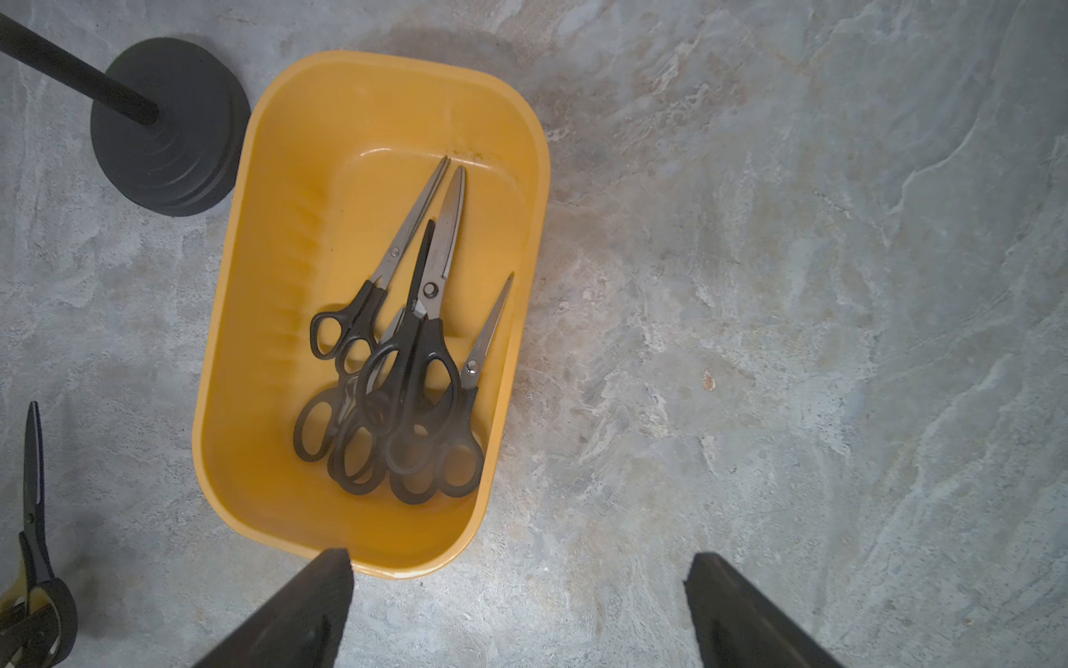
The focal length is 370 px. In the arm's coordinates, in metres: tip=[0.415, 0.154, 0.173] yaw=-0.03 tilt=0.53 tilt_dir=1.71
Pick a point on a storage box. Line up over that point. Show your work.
Storage box: at (231, 323)
Spot straight below the gripper: (544, 448)
Error right in the picture: about -0.176 m
Error up in the picture: about 0.073 m
Picture right, in the arm's axes = (cos(yaw), sin(yaw)) = (cos(-0.03), sin(-0.03)) = (1.000, -0.030)
Picture up, in the arm's axes = (-sin(yaw), cos(yaw)) = (0.030, 1.000)
Move = error right * picture right + error up * picture up = -0.176 * (1.000, -0.030) + 0.073 * (0.030, 1.000) = (-0.174, 0.078) m
New position = tip + move = (0.415, 0.154) + (-0.174, 0.078) = (0.241, 0.232) m
Distance to move = sqrt((-0.174)^2 + 0.078^2) = 0.191 m
Lined up already (within 0.02 m)? 0.191 >= 0.02, so no
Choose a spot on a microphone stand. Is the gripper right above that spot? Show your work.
Microphone stand: at (167, 132)
Spot straight below the gripper: (544, 448)
Error right in the picture: about -0.260 m
Error up in the picture: about 0.203 m
Picture right, in the arm's axes = (cos(yaw), sin(yaw)) = (cos(-0.03), sin(-0.03)) = (1.000, -0.030)
Picture up, in the arm's axes = (-sin(yaw), cos(yaw)) = (0.030, 1.000)
Move = error right * picture right + error up * picture up = -0.260 * (1.000, -0.030) + 0.203 * (0.030, 1.000) = (-0.254, 0.211) m
New position = tip + move = (0.415, 0.154) + (-0.254, 0.211) = (0.161, 0.365) m
Distance to move = sqrt((-0.254)^2 + 0.211^2) = 0.330 m
Lined up (within 0.02 m)? 0.330 >= 0.02, so no
